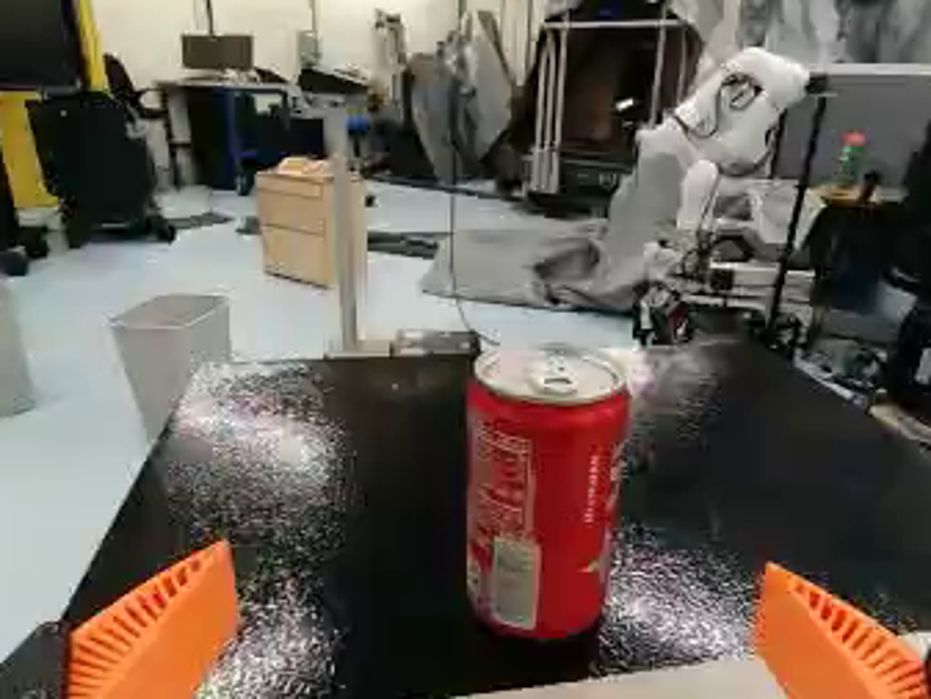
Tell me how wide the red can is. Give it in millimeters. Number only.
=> 53
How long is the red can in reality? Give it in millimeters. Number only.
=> 112
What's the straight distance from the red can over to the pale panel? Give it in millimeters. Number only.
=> 37
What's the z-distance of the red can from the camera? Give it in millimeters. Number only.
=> 228
